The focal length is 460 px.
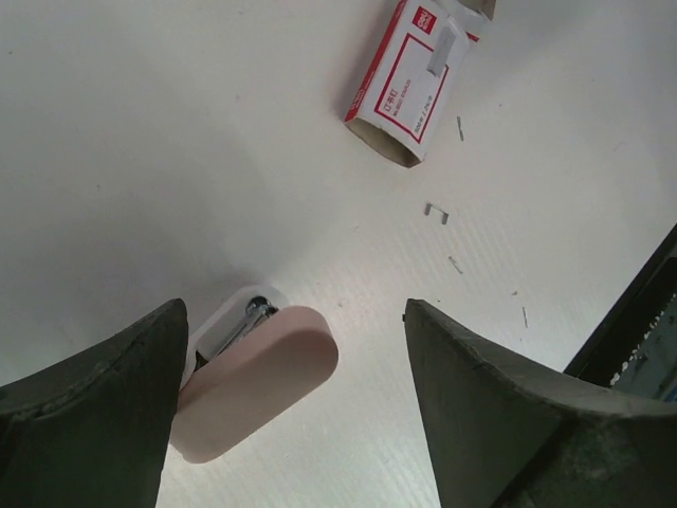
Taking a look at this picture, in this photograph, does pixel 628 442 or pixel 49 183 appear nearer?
pixel 628 442

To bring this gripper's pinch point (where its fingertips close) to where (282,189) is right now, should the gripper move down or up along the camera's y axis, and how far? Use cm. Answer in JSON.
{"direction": "up", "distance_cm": 4.4}

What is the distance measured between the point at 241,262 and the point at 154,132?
0.185 feet

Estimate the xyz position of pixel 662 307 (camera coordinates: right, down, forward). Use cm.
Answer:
(24.0, 4.0, 35.6)

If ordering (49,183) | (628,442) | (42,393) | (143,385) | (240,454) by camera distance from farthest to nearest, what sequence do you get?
(240,454), (49,183), (143,385), (42,393), (628,442)

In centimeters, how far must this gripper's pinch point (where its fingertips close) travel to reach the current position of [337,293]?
5.2

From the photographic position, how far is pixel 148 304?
155 mm

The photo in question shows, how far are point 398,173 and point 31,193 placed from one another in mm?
149

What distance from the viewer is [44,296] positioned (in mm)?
137

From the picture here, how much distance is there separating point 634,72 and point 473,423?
337mm

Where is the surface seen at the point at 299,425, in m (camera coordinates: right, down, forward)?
(-0.017, 0.072, 0.189)

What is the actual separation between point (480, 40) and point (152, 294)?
0.688 feet

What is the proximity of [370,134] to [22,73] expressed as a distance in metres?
0.131

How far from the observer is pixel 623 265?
12.96 inches

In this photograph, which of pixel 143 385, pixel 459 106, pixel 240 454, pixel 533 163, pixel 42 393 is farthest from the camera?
pixel 533 163

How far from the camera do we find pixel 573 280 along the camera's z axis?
29.7 centimetres

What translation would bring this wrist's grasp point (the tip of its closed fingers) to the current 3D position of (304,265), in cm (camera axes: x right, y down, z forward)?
(-0.1, -1.4, 4.1)

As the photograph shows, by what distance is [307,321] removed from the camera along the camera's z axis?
13.4 centimetres

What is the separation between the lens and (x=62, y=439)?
0.224ft

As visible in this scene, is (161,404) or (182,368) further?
(182,368)

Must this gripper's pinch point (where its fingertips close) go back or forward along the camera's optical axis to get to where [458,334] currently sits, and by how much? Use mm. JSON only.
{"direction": "back", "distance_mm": 37}

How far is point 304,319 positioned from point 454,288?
0.124 meters

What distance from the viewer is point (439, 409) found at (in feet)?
0.384

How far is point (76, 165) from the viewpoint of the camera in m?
0.142

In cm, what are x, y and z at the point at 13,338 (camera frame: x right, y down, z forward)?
(-10.1, 2.6, 13.3)

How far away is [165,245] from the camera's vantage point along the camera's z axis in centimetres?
15.8

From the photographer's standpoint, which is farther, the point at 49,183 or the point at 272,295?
the point at 272,295
